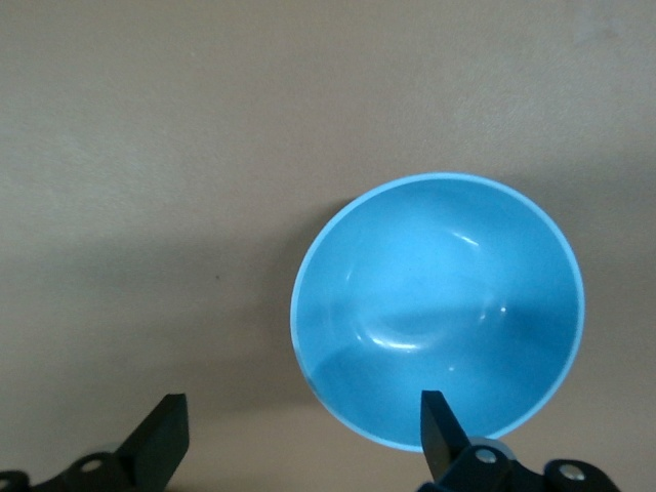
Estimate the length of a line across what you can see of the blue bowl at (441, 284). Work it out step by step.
True span ≈ 13.3 cm
Opposite edges: (292, 333), (582, 286)
Span in the image = √((582 − 292)² + (333 − 286)²) = 294 px
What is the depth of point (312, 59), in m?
0.214
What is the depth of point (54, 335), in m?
0.240
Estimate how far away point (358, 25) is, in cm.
21.1
